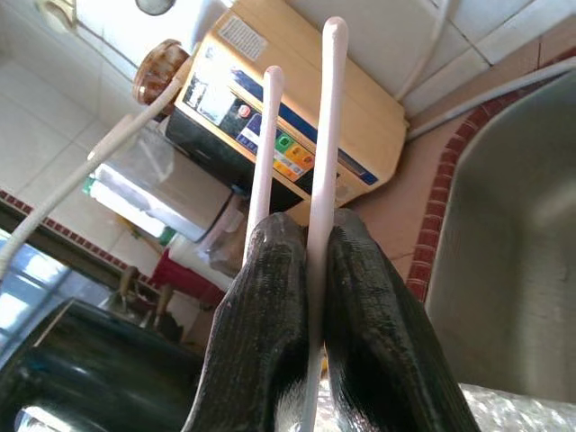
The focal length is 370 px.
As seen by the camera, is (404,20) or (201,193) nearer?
(404,20)

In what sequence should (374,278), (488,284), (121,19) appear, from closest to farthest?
(374,278), (488,284), (121,19)

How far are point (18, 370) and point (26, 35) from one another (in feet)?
2.54

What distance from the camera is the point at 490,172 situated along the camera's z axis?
0.41 meters

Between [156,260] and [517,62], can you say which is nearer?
[517,62]

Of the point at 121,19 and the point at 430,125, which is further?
the point at 121,19

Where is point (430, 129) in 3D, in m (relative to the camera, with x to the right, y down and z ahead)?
(0.191, -0.107, 0.471)

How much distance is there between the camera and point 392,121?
0.47 meters

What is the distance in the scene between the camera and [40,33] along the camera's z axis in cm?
79.0

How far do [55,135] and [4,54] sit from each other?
9.60 inches

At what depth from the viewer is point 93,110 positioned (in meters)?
0.94

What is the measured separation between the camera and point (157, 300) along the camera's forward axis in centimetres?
72.0

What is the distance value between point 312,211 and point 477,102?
40.3 cm

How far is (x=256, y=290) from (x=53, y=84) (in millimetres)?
1104

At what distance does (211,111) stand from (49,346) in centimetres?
35.1

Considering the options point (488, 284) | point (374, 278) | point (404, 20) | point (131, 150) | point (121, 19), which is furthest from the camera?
point (121, 19)

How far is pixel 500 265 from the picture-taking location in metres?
0.38

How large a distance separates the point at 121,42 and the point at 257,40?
0.42m

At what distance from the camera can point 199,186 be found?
1.922 ft

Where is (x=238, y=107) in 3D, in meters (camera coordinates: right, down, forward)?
(-0.059, -0.126, 0.439)

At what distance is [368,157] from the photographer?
43.2 cm

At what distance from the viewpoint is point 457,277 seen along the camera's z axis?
34.5 cm

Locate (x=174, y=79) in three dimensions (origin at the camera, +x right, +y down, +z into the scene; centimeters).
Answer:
(-15.7, -18.3, 50.1)
